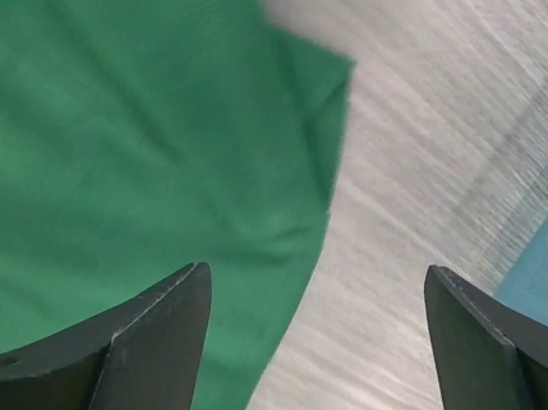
Q1. Give the along-axis distance from the fingertip plane to the green sleeve at x=95, y=100.
A1. 7.1 cm

Q2. left/right distance from the fingertips to the green sleeve at x=95, y=100
A2. left by 8.4 cm

